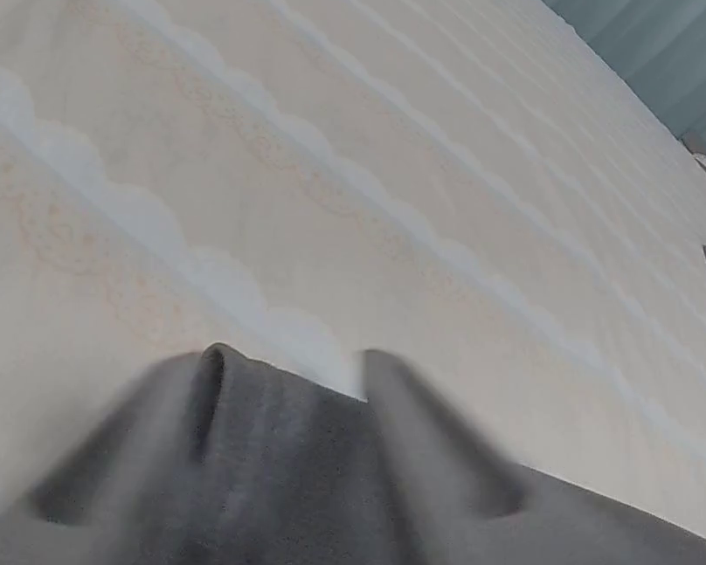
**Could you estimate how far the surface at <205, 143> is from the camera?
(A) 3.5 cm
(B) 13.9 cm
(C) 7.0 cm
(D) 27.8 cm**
(B) 13.9 cm

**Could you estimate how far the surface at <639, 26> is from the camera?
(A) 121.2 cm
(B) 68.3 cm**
(A) 121.2 cm

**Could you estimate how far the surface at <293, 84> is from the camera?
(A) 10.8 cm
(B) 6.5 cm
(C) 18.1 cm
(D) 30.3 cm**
(C) 18.1 cm

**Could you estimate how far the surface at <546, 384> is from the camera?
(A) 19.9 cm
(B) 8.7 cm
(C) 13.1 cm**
(A) 19.9 cm

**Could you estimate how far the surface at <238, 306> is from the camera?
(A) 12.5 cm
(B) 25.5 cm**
(A) 12.5 cm

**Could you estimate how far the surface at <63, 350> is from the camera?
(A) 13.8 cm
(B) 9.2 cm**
(B) 9.2 cm

